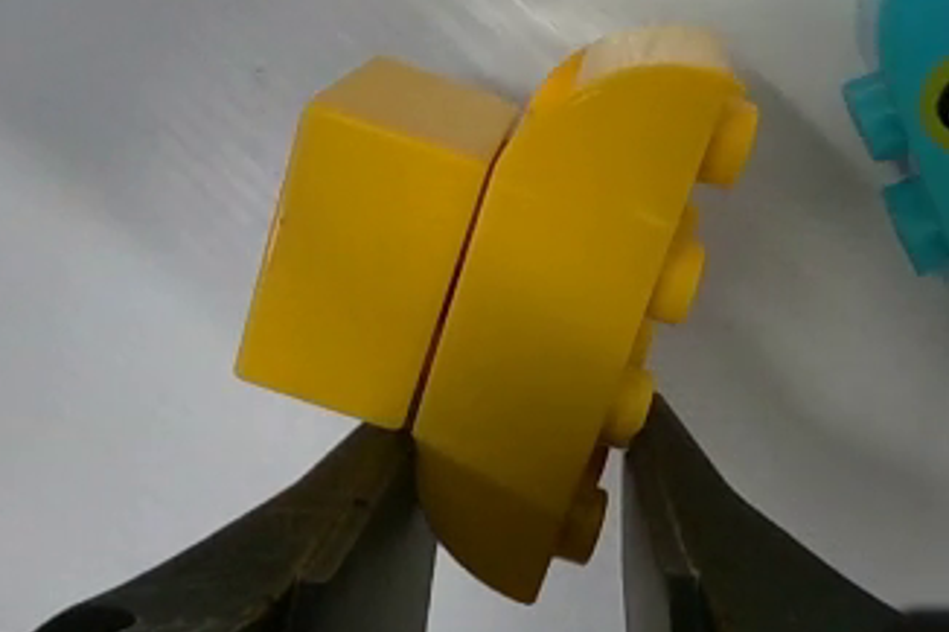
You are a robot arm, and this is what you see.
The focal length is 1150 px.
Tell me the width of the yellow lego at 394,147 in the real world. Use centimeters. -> 1.8 centimeters
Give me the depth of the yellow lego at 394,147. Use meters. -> 0.110 meters
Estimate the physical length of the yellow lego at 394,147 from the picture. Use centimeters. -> 3.8 centimeters
